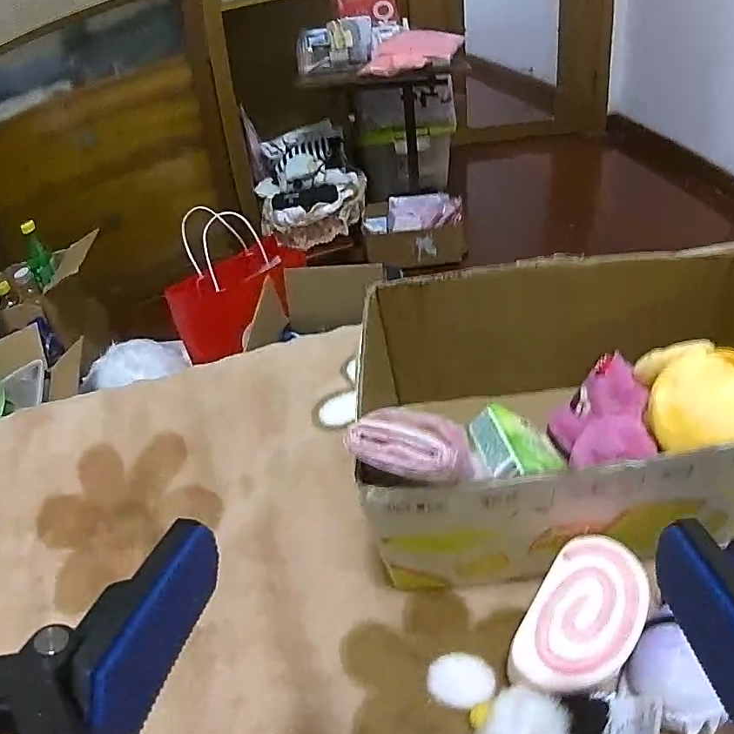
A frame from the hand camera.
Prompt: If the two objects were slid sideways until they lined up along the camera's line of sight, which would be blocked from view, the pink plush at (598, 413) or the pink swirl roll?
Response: The pink plush.

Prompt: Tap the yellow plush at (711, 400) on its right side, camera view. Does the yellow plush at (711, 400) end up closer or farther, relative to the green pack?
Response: Closer.

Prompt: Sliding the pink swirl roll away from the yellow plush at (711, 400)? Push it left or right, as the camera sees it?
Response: Left.

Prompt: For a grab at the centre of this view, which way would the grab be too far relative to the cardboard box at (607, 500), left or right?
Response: Left.

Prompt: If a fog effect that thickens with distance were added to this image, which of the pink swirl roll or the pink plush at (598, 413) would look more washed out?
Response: The pink plush.

